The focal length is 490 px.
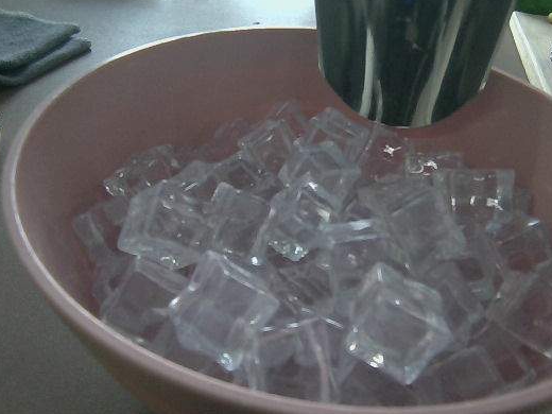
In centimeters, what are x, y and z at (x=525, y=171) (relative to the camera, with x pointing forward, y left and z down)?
(20.3, -10.5, -1.5)

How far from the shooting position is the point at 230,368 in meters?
0.140

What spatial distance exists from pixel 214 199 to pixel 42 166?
5.9cm

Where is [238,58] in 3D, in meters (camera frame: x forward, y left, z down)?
(0.238, 0.018, -0.071)

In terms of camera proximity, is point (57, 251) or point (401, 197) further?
point (401, 197)

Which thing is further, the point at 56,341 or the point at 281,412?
the point at 56,341

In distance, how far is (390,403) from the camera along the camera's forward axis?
138mm

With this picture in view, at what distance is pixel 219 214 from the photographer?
0.611ft

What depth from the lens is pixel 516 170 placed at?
0.675 ft

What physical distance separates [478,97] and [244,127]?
4.29 inches

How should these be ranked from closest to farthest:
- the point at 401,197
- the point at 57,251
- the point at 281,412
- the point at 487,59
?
the point at 281,412 → the point at 57,251 → the point at 401,197 → the point at 487,59

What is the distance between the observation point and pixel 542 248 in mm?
181

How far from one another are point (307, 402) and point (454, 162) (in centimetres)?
15.6

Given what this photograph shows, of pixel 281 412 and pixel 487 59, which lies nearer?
pixel 281 412

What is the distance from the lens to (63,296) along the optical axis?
0.356 feet

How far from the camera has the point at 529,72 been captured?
0.447m

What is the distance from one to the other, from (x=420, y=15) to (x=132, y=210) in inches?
5.02

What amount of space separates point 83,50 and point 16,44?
0.050 metres

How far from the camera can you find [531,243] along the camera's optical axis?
18.2 centimetres

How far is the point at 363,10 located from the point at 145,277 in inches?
5.06

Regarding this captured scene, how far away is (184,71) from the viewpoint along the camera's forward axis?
22.9 cm

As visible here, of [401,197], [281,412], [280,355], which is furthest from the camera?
[401,197]

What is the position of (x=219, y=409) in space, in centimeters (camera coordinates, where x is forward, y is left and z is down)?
(9.9, 1.1, 4.1)
